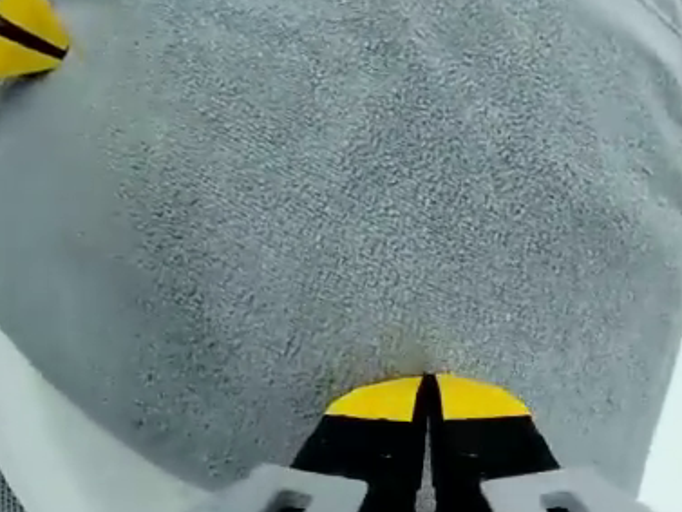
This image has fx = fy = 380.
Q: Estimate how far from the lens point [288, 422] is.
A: 11.4 cm
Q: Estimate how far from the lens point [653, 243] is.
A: 12.7 cm
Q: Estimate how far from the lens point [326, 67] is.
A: 12.1 cm
